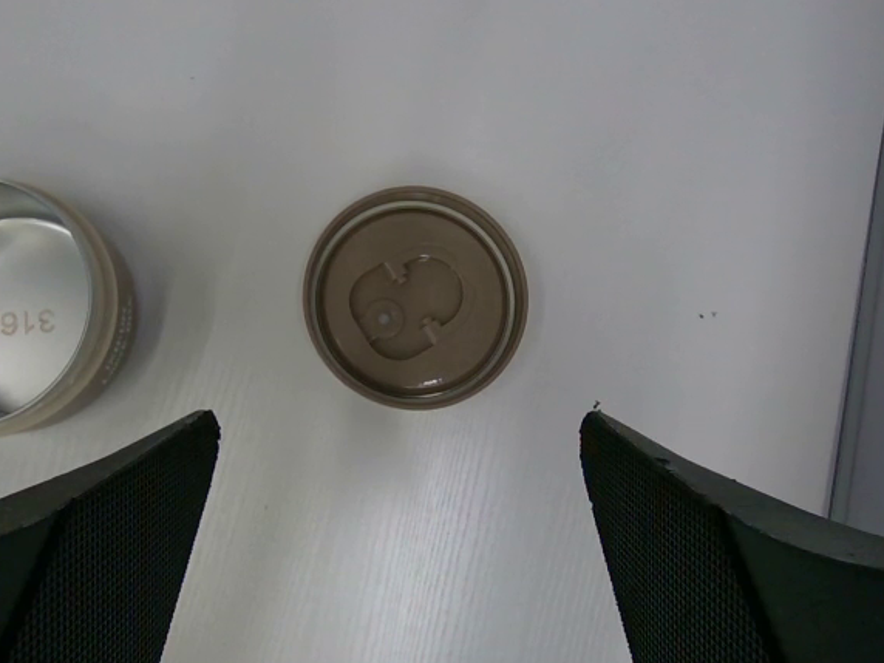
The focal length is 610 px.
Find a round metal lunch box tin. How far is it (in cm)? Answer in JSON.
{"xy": [23, 291], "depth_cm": 30.2}
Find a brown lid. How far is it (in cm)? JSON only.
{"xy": [414, 291], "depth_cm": 31.9}
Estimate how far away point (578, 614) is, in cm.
31.7
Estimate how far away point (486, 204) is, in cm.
33.7
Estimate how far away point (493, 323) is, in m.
0.318
